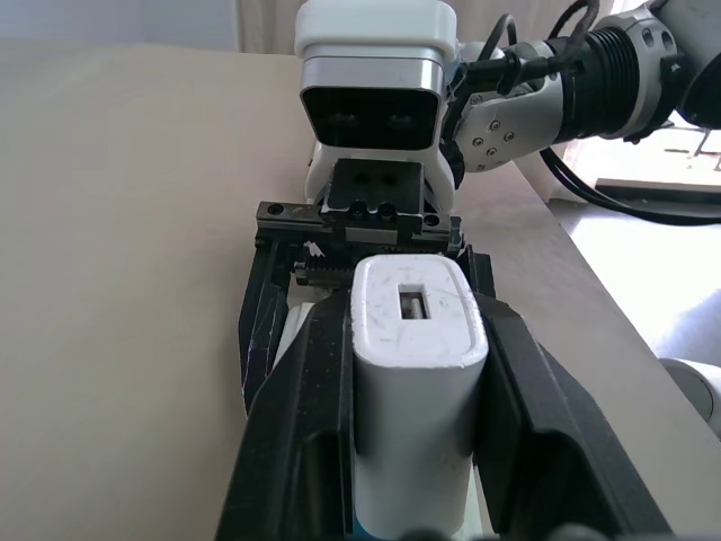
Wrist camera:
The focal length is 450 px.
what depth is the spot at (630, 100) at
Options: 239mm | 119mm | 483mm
239mm
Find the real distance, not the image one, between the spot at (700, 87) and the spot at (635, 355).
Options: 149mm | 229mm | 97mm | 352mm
149mm
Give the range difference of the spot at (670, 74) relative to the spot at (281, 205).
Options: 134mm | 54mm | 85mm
54mm
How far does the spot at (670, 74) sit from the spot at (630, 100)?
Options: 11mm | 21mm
21mm
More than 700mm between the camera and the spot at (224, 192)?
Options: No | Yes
No
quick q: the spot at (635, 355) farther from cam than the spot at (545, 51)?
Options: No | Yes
No
